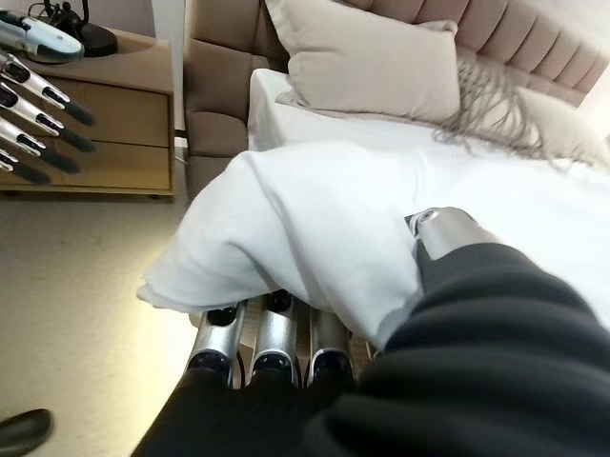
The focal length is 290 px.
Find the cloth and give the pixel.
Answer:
(305, 218)

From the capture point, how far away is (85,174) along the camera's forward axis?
0.731 meters

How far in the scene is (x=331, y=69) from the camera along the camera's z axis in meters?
0.767

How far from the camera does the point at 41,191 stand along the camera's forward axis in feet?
2.462

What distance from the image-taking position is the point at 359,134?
720 mm

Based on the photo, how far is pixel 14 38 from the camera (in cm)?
14.3
